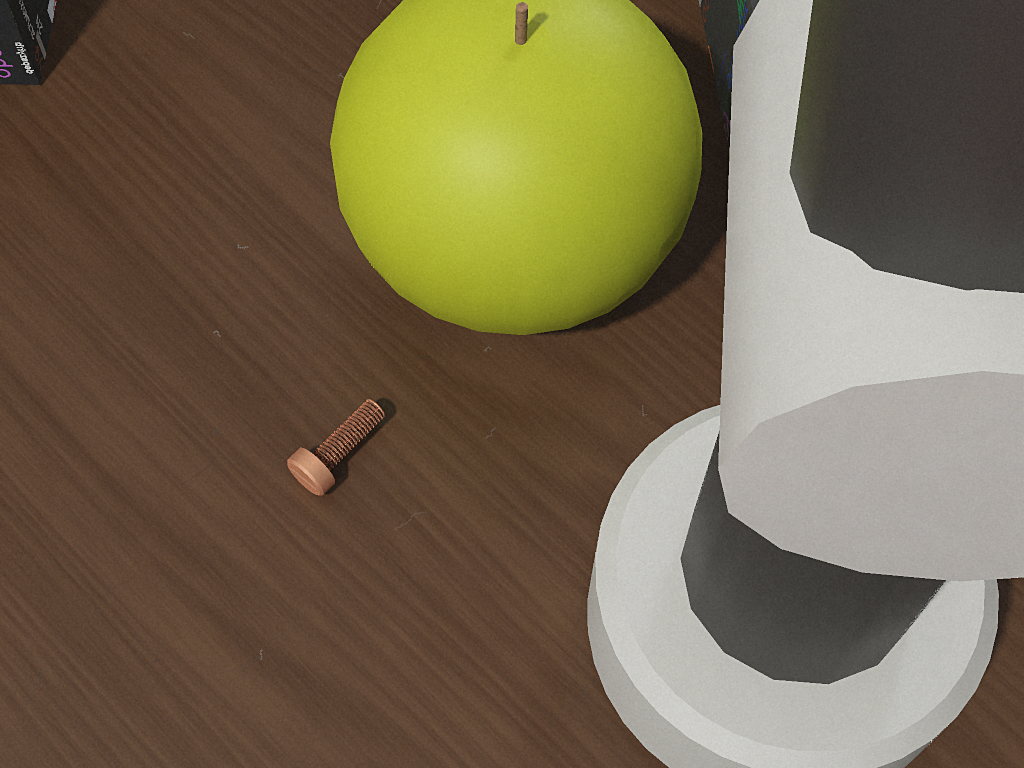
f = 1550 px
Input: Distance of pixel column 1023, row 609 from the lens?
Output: 13.7 inches
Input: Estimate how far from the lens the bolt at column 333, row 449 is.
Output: 14.0 inches
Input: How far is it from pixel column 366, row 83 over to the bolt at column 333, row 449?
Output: 3.3 inches
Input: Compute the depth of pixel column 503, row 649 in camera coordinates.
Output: 13.4 inches
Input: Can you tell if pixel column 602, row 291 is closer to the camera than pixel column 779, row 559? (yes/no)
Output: no
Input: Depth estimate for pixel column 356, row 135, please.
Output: 13.0 inches
